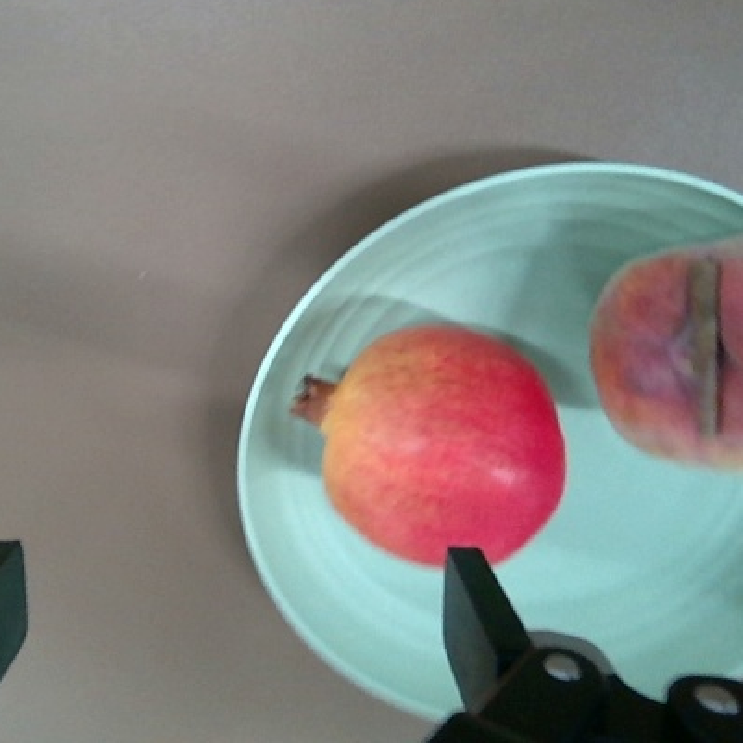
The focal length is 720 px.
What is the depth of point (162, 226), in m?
0.263
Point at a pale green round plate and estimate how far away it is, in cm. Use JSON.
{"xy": [432, 252], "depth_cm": 25.0}
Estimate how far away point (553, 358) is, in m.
0.264
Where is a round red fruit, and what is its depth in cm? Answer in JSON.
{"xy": [447, 443], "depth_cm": 20.6}
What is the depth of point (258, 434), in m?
0.263
